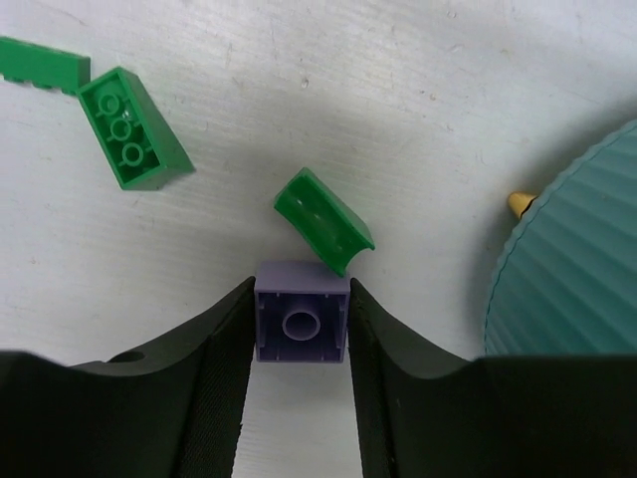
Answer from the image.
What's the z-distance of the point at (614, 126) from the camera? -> 13.2 cm
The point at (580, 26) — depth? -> 11.8 cm
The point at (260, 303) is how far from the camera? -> 13.2 cm
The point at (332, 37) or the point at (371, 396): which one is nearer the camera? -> the point at (371, 396)
